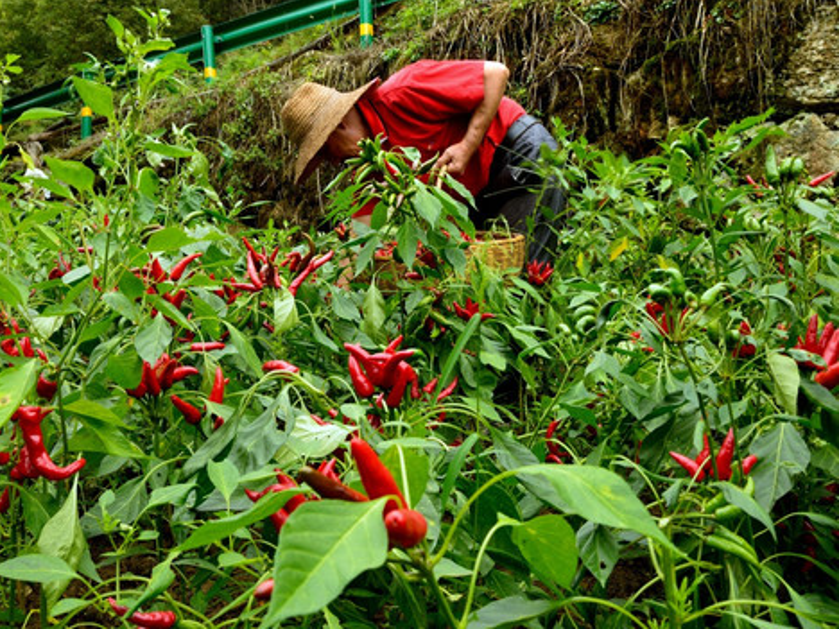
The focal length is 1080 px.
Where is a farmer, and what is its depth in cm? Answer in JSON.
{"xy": [443, 133], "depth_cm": 392.4}
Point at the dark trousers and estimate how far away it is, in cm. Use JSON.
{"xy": [524, 190], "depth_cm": 385.9}
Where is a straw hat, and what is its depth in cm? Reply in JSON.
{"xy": [316, 120], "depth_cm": 374.5}
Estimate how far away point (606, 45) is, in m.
4.848
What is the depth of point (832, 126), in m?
4.109
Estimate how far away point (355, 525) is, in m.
1.513
